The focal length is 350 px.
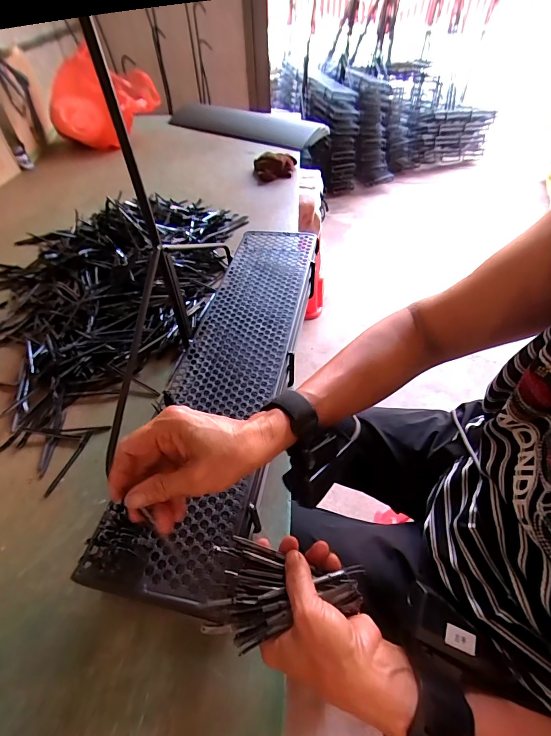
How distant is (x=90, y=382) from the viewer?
552mm

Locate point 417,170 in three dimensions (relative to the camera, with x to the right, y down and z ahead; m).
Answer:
(0.840, -1.166, 2.073)

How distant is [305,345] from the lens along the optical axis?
1.32 meters

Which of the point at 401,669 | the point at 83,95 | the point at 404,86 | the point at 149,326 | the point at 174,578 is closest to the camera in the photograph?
the point at 401,669

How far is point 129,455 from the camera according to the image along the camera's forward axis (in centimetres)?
25.7

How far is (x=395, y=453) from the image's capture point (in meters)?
0.51

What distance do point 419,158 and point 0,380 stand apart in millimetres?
2341

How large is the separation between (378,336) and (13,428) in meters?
0.53

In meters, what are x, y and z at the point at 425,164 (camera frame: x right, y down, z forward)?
(0.893, -1.208, 2.092)

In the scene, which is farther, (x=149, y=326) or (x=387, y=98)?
(x=387, y=98)

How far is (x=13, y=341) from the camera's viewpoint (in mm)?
615

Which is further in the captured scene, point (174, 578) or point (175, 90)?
point (175, 90)

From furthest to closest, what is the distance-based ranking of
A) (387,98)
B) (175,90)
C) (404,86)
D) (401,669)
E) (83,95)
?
1. (404,86)
2. (387,98)
3. (175,90)
4. (83,95)
5. (401,669)

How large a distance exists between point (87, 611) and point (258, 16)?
1.75m

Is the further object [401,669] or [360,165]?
[360,165]

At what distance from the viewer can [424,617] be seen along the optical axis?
0.804 feet

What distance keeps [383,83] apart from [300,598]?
196.6 cm

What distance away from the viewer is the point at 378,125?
1.72 metres

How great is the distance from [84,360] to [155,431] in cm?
37.5

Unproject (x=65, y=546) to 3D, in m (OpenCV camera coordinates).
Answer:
(-0.246, 0.209, 0.411)

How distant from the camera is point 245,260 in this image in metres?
0.67

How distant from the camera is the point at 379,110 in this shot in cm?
164.3

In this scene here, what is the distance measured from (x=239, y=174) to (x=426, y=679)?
106.2 cm
